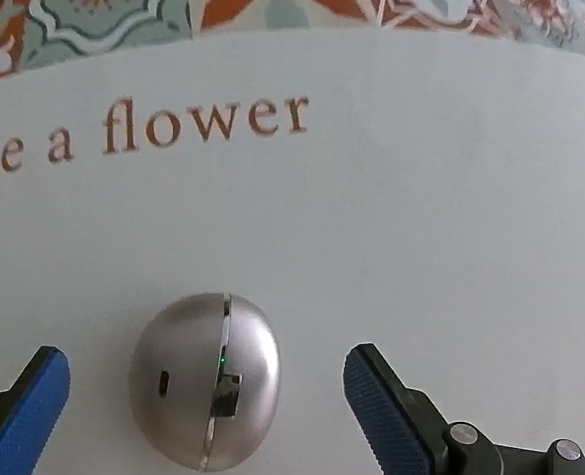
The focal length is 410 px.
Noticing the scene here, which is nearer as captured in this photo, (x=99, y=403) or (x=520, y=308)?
(x=99, y=403)

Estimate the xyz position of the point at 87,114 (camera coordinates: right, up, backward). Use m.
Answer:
(-0.089, 0.056, -0.159)

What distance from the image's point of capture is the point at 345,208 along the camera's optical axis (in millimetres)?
165

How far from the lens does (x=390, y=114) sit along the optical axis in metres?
0.17

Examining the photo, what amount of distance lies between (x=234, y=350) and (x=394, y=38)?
164 mm

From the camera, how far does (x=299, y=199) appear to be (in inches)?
6.43

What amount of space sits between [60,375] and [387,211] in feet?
0.44

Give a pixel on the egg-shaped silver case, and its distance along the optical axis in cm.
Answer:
[207,384], 11.3 cm

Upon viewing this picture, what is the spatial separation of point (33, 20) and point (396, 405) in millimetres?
236

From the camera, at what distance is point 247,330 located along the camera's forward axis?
0.12m

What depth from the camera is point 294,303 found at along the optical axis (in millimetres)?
156

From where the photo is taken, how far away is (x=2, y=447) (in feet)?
0.19

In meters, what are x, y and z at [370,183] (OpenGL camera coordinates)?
(0.033, 0.022, -0.168)

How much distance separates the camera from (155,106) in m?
0.16

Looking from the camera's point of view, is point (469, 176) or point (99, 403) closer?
point (99, 403)

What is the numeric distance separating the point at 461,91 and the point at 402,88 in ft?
0.11

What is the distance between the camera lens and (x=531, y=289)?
171mm

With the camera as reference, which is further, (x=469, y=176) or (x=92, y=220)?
(x=469, y=176)
